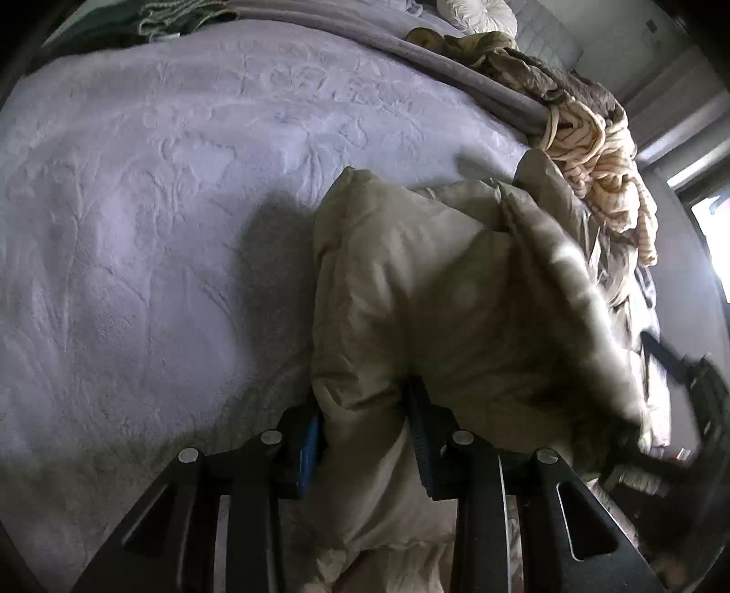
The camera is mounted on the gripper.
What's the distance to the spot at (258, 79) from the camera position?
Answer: 15.8 centimeters
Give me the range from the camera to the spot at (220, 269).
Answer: 10.9 centimeters
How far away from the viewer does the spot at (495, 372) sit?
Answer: 12.2 centimeters
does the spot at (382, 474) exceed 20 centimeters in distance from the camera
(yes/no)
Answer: No
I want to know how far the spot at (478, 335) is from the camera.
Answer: 12.1 centimeters
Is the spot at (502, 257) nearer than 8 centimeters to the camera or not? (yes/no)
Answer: No
